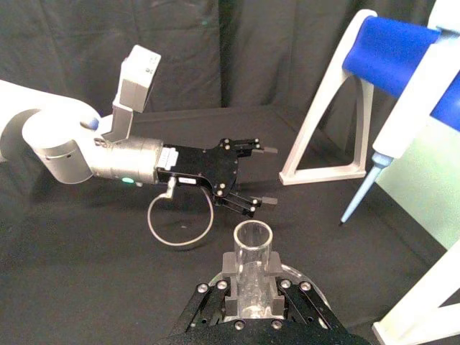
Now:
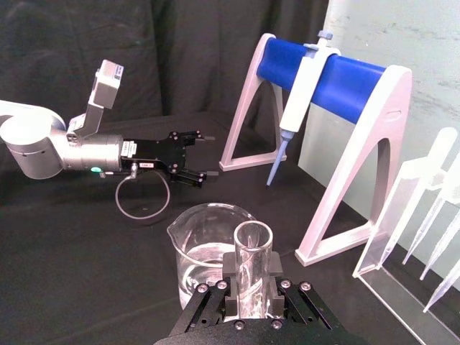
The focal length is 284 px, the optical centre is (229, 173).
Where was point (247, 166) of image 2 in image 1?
[314, 181]
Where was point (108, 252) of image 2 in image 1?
[133, 281]
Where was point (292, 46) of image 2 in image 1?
[405, 28]
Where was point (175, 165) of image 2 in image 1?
[222, 185]
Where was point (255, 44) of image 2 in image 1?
[342, 24]
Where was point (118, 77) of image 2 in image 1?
[151, 71]
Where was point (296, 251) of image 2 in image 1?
[375, 324]
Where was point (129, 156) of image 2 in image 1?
[167, 168]
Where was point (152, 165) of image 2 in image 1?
[194, 181]
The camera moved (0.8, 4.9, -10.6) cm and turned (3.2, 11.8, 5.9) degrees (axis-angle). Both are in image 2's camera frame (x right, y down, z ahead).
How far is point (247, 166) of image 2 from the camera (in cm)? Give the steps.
Match in image 1: (314, 181)
Lens distortion: small
With the camera's turn undone = (314, 181) rotated by (-3.2, -11.8, -5.9) degrees = (255, 191)
Shift in y = 191 - 166 = 25 px
Pixels from centre = 191 - 173 = 18 px
Depth = (focal length · move down - pixels from centre · move ahead) / shift = (284 · 4.9 - 18 · (-10.6)) / 25 = (1391.6 - (-190.8)) / 25 = 1582.4 / 25 = 63.3 cm
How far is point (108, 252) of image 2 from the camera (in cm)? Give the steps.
Match in image 1: (133, 281)
Lens distortion: small
With the camera's turn undone = (133, 281) rotated by (-3.2, -11.8, -5.9) degrees = (73, 325)
Shift in y = 325 - 252 = 73 px
Pixels from centre = 325 - 173 = 152 px
Depth = (focal length · move down - pixels from centre · move ahead) / shift = (284 · 4.9 - 152 · (-10.6)) / 73 = (1391.6 - (-1611.2)) / 73 = 3002.8 / 73 = 41.1 cm
